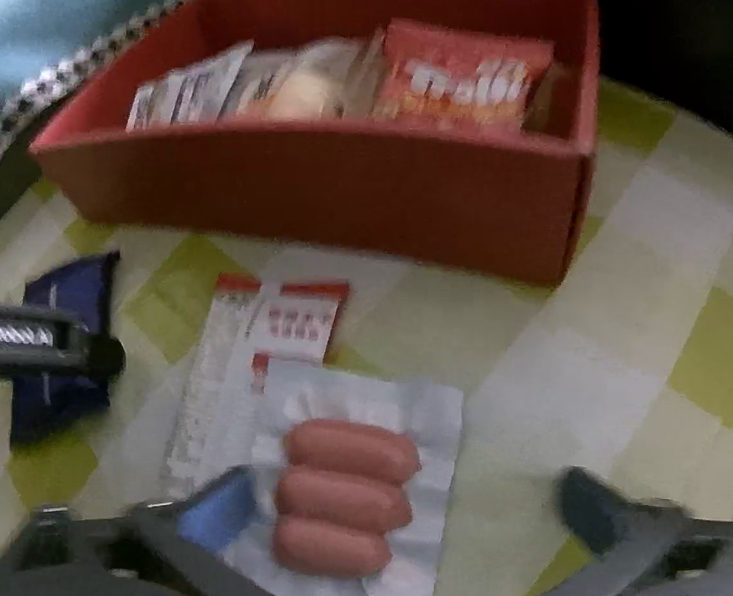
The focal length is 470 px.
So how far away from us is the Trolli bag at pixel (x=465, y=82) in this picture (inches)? 7.5
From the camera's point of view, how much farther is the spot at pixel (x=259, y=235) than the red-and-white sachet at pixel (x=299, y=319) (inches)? 1.4
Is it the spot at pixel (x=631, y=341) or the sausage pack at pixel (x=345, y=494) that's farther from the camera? spot at pixel (x=631, y=341)
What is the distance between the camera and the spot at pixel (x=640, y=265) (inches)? 6.9
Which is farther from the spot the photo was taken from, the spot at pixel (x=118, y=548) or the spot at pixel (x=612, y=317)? spot at pixel (x=612, y=317)
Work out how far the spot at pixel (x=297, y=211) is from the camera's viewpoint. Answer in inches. 7.6
